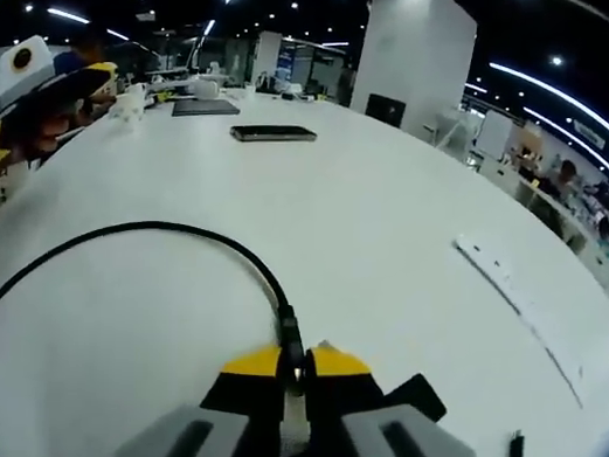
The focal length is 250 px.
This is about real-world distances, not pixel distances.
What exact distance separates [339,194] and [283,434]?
0.26 metres

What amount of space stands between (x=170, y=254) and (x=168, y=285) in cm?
3.2

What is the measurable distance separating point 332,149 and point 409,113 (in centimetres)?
234.6

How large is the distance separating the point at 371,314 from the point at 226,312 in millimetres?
96

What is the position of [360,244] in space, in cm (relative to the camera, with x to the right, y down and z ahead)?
(5.2, 1.5, 22.4)

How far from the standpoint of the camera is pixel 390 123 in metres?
2.34

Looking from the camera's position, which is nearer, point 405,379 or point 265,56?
point 405,379

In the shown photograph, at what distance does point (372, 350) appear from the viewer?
13.6cm

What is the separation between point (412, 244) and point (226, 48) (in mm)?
6606

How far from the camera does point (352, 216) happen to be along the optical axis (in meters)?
0.26

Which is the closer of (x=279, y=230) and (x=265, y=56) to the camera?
(x=279, y=230)

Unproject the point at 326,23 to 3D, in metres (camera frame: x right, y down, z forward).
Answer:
(0.573, -4.638, 4.150)

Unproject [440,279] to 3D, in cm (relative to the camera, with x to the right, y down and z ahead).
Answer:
(12.7, 4.8, 20.3)

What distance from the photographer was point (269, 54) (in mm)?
5041

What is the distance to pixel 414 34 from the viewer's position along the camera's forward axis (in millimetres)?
1859

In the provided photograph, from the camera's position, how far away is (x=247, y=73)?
5185 millimetres

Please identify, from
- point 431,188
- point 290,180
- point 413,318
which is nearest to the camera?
point 413,318

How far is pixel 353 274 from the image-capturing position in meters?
0.19

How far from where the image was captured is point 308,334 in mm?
139

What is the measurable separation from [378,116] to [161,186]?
267.8 centimetres

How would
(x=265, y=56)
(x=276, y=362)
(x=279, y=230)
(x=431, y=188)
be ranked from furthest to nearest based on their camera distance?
(x=265, y=56), (x=431, y=188), (x=279, y=230), (x=276, y=362)

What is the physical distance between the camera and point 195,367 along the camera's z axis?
10.6 centimetres

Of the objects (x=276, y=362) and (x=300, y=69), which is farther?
(x=300, y=69)
